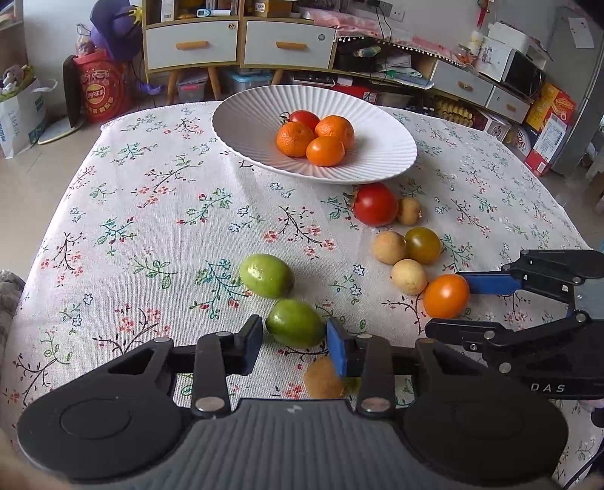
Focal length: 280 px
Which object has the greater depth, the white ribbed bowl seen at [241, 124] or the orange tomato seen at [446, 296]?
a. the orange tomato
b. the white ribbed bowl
b. the white ribbed bowl
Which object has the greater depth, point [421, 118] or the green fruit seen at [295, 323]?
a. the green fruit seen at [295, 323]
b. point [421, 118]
b. point [421, 118]
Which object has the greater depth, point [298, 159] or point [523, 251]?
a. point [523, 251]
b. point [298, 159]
b. point [298, 159]
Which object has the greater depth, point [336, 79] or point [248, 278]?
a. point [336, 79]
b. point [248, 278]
a. point [336, 79]
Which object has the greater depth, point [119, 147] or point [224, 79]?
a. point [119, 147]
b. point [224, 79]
b. point [224, 79]
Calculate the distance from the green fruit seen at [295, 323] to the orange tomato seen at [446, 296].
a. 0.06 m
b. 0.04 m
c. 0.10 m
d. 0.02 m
c. 0.10 m
